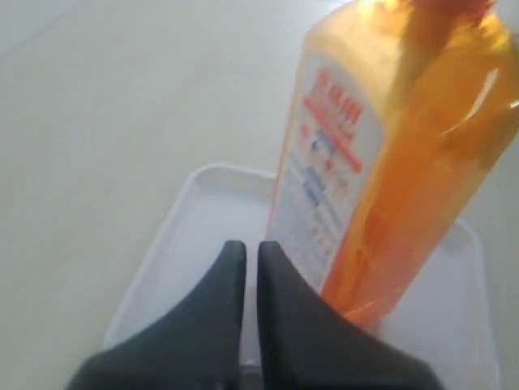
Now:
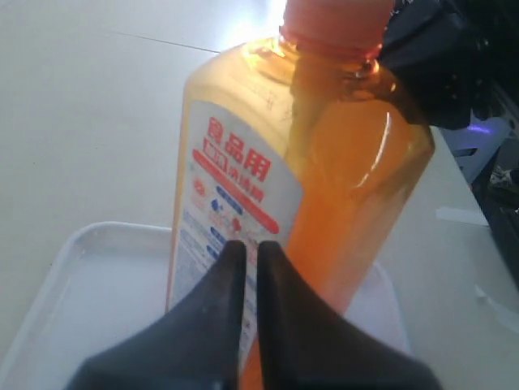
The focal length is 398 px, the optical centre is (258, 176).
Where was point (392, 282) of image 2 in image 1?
[481, 245]
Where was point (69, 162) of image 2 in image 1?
[191, 112]
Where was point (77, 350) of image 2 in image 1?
[194, 262]
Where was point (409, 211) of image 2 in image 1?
[515, 179]
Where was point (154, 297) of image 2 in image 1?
[254, 230]
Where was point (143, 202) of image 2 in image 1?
[249, 151]
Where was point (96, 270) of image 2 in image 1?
[210, 203]
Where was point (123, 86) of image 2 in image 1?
[237, 44]
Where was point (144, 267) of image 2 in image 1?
[248, 205]
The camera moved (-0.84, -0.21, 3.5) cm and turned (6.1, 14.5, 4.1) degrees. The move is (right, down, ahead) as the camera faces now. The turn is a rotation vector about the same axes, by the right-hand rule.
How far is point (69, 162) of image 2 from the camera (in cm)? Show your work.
Same point in image 1: (191, 112)
Lens distortion: small
With the camera's turn undone = (191, 112) rotated by (-6.1, -14.5, -4.1) degrees = (78, 161)
Parallax in x = 78 - 69 = 9 px, too small to triangulate
Estimated depth: about 38.9 cm
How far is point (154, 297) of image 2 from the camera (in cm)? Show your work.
Same point in image 1: (254, 230)
Lens distortion: small
With the camera's turn undone = (254, 230) rotated by (-6.1, -14.5, -4.1) degrees = (155, 281)
Parallax in y = 281 - 297 = -16 px
Pixels from centre = 281 - 176 = 105 px
Depth = (focal length * move down - pixels from centre * move ahead) / parallax = (398 * (-0.21) - 105 * 3.5) / (-16) = (-83.58 - 367.5) / (-16) = -451.08 / (-16) = 28.2 cm
